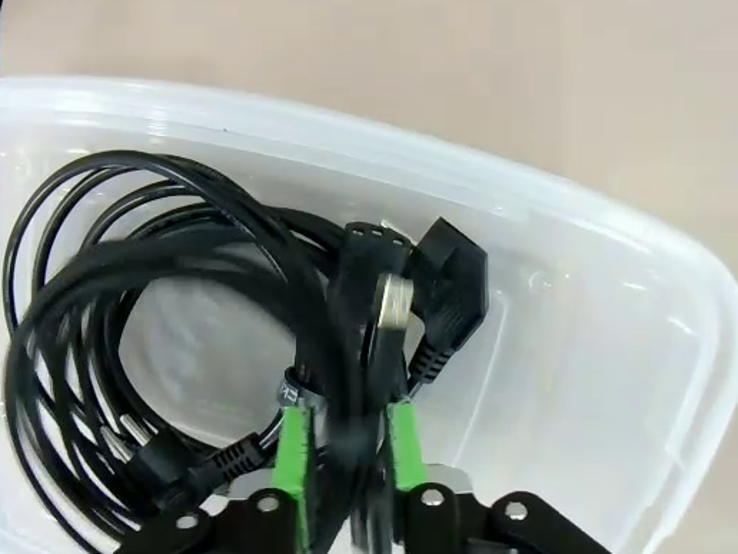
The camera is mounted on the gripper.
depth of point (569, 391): 25.0cm
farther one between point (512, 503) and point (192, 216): Point (192, 216)
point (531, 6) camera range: 20.6cm
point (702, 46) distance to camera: 20.4cm
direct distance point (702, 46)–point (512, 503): 23.8cm
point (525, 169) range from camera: 22.5cm
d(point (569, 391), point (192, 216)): 19.9cm
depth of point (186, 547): 8.7cm
